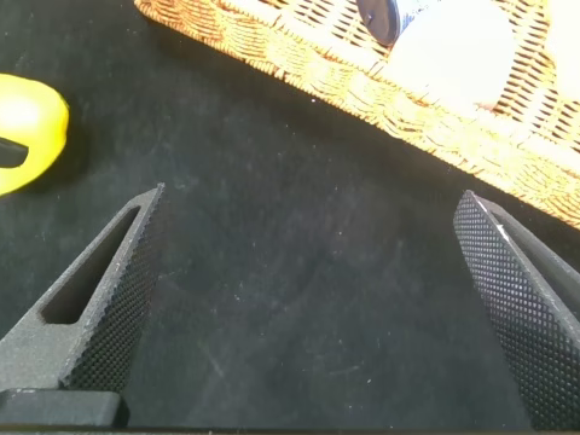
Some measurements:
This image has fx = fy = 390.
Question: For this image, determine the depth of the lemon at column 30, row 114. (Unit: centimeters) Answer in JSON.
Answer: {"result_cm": 22.7}

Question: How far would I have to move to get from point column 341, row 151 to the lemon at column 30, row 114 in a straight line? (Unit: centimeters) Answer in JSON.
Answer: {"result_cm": 18.9}

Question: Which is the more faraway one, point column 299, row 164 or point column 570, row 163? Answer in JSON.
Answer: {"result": "point column 299, row 164"}

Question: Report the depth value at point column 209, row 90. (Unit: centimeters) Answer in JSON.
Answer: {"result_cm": 26.7}

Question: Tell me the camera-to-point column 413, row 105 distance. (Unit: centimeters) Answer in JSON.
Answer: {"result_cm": 20.8}

